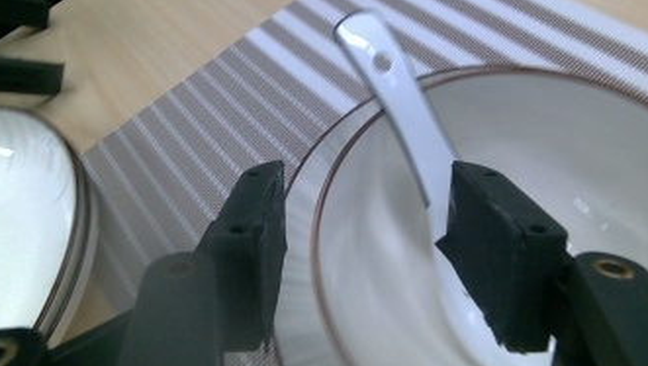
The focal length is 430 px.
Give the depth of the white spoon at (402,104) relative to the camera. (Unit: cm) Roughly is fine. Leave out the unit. 14
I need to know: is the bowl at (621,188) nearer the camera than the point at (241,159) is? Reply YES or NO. YES.
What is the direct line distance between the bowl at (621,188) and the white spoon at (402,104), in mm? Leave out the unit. 77
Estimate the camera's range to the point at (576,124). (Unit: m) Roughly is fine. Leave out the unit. 0.14
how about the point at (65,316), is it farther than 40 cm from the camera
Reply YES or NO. NO.
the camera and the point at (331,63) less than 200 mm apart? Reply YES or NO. NO.
